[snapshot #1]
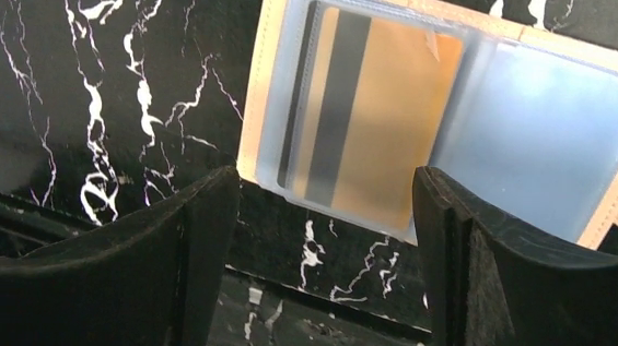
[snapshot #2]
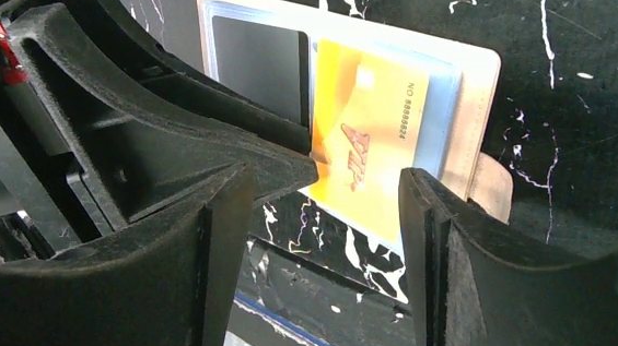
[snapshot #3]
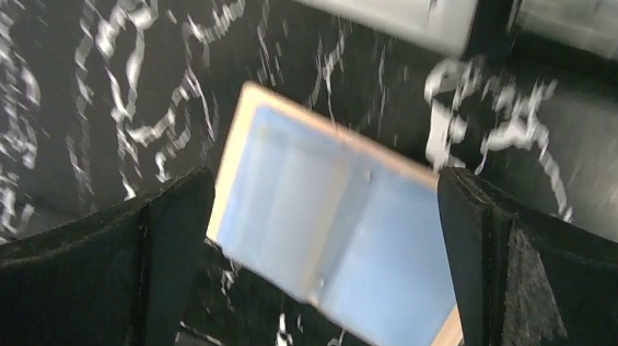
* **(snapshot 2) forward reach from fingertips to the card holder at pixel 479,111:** 23 millimeters
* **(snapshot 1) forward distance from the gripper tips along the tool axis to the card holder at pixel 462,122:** 24 millimeters
